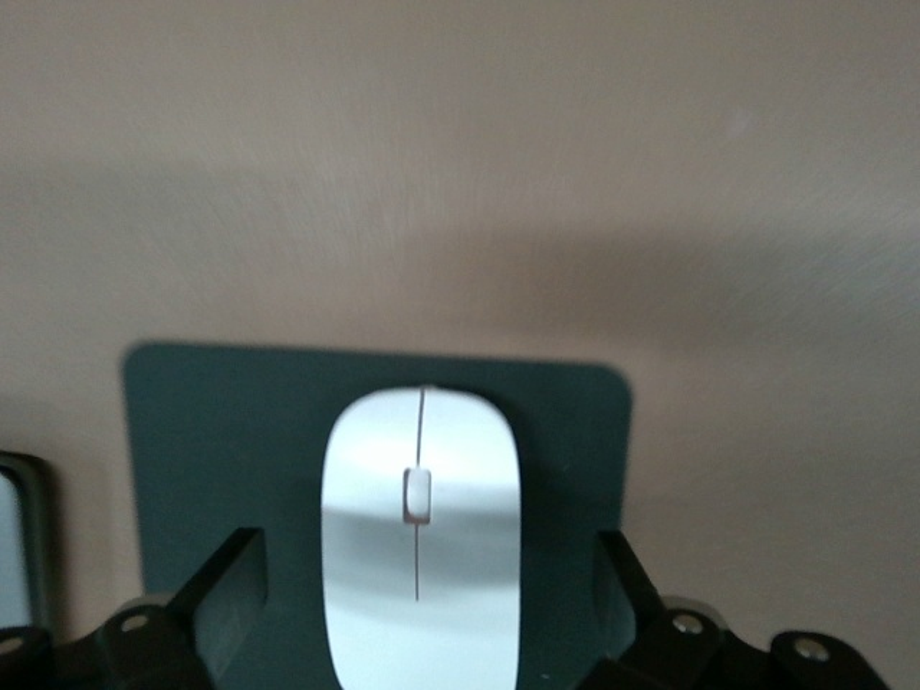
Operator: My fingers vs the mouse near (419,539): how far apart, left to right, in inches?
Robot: left: 0.1 inches
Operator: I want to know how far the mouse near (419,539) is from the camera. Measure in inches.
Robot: about 6.1 inches
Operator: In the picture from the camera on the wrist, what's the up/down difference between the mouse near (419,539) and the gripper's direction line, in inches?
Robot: up: 0.4 inches
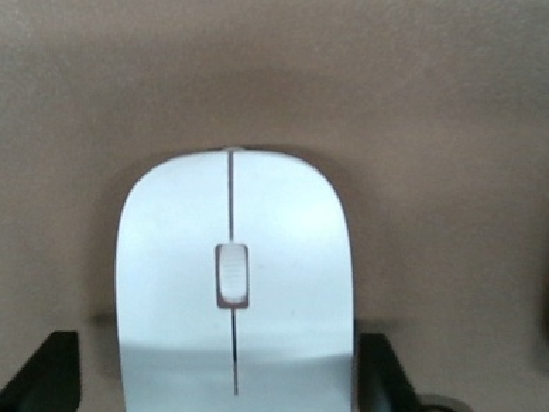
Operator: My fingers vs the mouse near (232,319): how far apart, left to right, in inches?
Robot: right: 0.2 inches
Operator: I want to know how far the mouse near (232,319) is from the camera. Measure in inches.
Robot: about 5.0 inches
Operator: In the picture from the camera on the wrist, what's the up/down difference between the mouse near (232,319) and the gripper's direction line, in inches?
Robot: up: 1.2 inches
